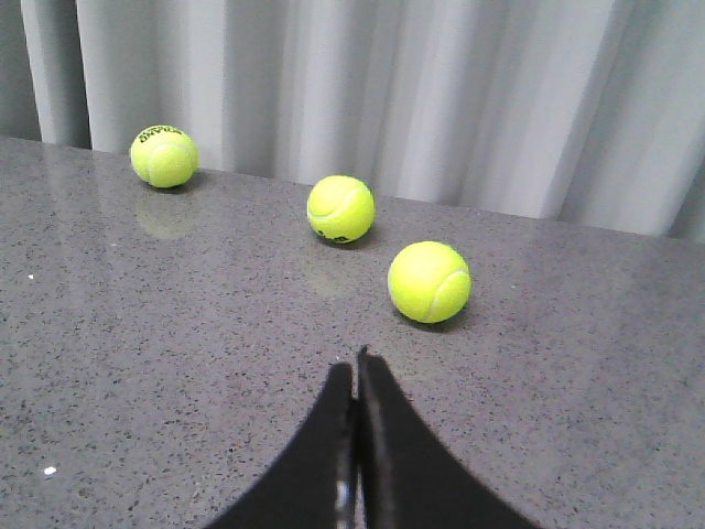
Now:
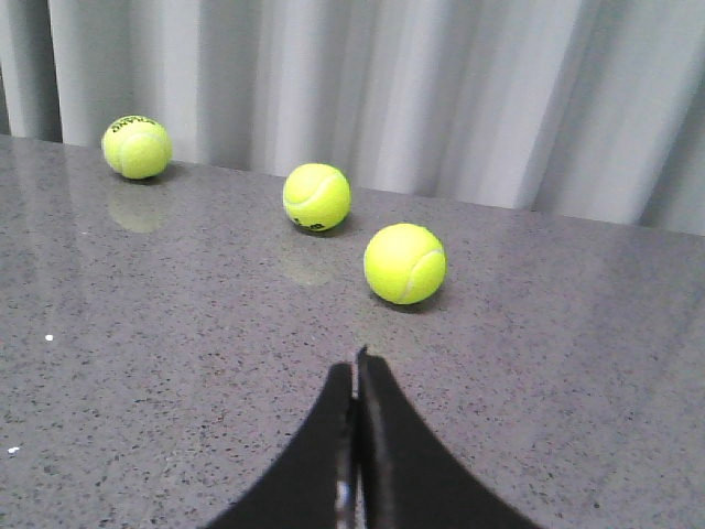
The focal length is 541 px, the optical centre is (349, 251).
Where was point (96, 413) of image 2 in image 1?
[127, 435]
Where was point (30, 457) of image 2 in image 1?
[65, 479]
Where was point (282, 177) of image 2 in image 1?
[306, 185]
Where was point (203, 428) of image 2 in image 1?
[230, 452]
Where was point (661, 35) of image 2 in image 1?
[696, 46]
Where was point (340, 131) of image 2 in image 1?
[365, 139]
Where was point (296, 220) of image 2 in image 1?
[320, 233]
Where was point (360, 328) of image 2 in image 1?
[384, 348]
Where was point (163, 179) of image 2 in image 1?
[189, 187]
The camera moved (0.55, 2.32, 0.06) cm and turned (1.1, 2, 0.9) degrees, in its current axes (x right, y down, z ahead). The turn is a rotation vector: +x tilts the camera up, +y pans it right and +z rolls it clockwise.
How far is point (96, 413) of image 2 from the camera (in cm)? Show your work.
Match in image 1: (127, 435)
Lens distortion: small
Corrected for the turn = (127, 435) rotated by (-1.1, -2, -0.9) degrees = (106, 453)
Parallax in y = 453 − 413 = 40 px
Pixels from centre = 453 − 251 = 202 px
Depth = (focal length × move down − pixels from centre × move ahead) / parallax = (541 × 2.32 − 202 × 0.06) / 40 = (1255.12 − 12.12) / 40 = 1243 / 40 = 31.1 cm
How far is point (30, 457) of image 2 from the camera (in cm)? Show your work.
Match in image 1: (65, 479)
Lens distortion: small
Corrected for the turn = (65, 479) rotated by (-1.1, -2, -0.9) degrees = (42, 501)
Parallax in y = 501 − 457 = 44 px
Pixels from centre = 501 − 251 = 250 px
Depth = (focal length × move down − pixels from centre × move ahead) / parallax = (541 × 2.32 − 250 × 0.06) / 44 = (1255.12 − 15) / 44 = 1240.12 / 44 = 28.2 cm
